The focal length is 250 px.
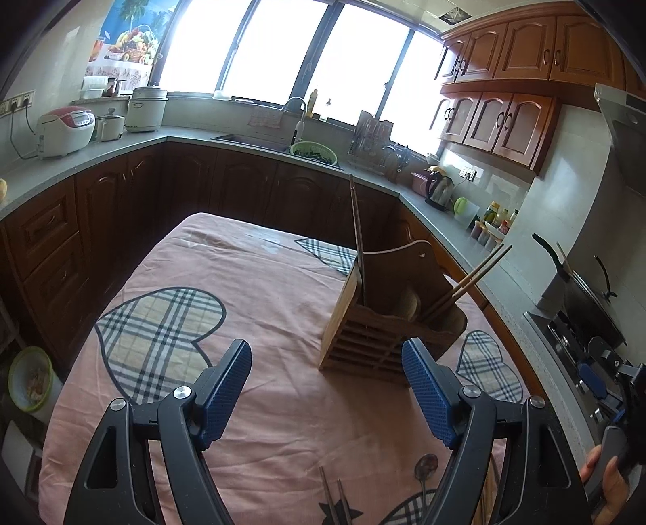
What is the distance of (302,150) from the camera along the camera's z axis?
1485 mm

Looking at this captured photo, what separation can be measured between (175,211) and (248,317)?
134.6 cm

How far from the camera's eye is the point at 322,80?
1.505 metres

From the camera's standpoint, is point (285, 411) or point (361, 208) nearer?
point (285, 411)

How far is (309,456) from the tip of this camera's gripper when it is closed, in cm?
16.9

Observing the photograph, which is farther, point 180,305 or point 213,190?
point 213,190

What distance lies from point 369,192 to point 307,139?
0.686m

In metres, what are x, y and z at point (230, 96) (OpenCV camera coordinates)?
(-0.740, -1.383, 1.440)

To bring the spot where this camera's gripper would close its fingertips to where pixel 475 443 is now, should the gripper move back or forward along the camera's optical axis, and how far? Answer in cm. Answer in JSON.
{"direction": "back", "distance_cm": 8.2}

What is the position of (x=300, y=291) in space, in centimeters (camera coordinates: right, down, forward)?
(-4.4, 2.6, 42.0)

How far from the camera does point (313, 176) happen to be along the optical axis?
1277 mm

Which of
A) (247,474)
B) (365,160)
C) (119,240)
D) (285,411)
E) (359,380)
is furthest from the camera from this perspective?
(365,160)

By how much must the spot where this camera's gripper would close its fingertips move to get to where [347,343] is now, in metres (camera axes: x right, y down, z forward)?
(0.024, 0.043, 0.149)

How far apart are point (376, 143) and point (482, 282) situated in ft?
4.210

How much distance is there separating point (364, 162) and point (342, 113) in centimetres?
52.3

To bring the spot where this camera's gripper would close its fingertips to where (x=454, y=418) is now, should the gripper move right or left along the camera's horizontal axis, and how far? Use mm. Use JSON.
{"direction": "right", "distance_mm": 42}

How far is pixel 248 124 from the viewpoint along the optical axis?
1.514 meters

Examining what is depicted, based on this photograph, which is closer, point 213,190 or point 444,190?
point 213,190

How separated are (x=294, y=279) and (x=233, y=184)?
3.511 feet

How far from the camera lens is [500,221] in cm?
111.3

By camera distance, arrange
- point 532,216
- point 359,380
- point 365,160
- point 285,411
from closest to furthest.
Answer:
point 285,411 < point 359,380 < point 532,216 < point 365,160

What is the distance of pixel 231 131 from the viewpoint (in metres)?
1.529

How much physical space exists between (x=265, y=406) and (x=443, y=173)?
73.37 inches

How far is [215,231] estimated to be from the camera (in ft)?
1.591

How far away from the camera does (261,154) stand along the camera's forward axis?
1.175 metres

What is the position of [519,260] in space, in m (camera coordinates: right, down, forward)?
(0.808, -0.065, 0.813)

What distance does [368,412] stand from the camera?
0.271 m
